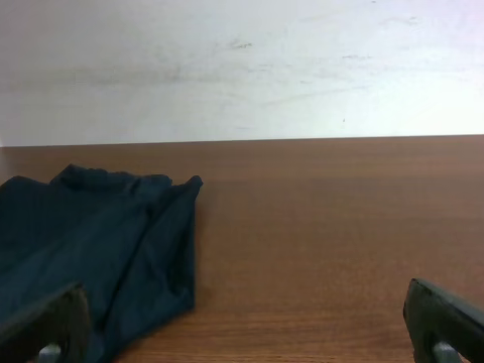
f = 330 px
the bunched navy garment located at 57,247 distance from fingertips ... 27 centimeters.
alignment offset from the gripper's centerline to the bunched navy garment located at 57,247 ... 18 centimeters to the left, then 11 centimeters down.
